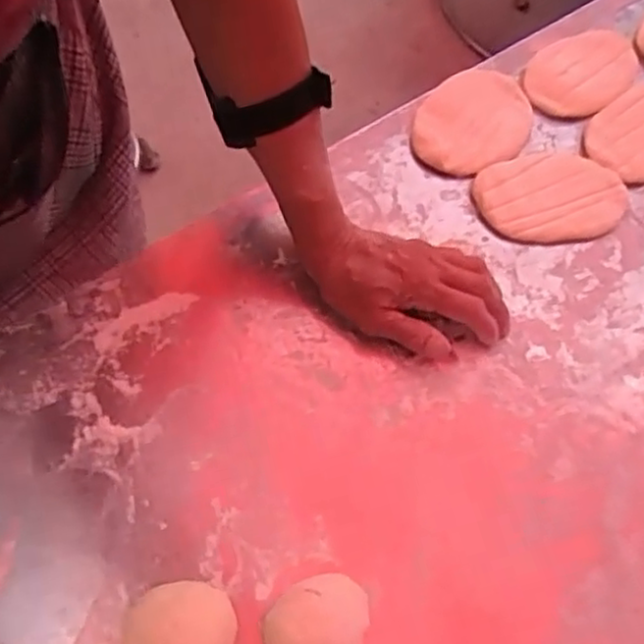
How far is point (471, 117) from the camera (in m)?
0.609
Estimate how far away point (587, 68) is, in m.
0.642
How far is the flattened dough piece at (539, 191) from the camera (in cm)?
58.9
